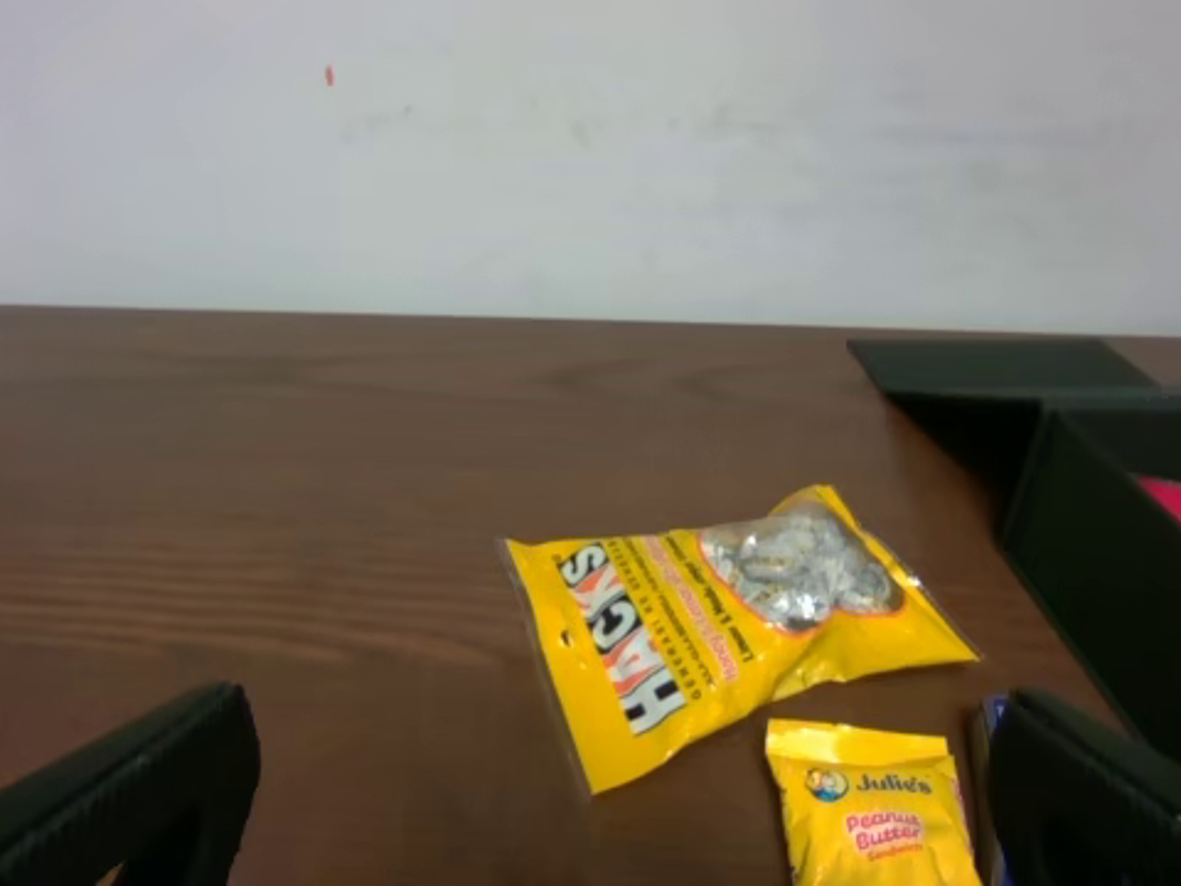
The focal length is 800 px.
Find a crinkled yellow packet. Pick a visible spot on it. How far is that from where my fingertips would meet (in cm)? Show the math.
Where the fingertips would meet: pixel (609, 726), depth ≈ 9.5 cm
Crinkled yellow packet: pixel (869, 786), depth ≈ 25.3 cm
Ahead = object depth - fingertip depth = 25.3 - 9.5 = 15.8 cm
Right of the fingertips ≈ 8.1 cm
Down from the fingertips ≈ 7.5 cm
Total distance = sqrt(ahead^2 + right^2 + down^2) = sqrt(15.8^2 + 8.1^2 + 7.5^2) = 19.3 cm
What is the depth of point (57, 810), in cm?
6.4
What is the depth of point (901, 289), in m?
0.62
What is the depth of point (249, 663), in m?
0.32
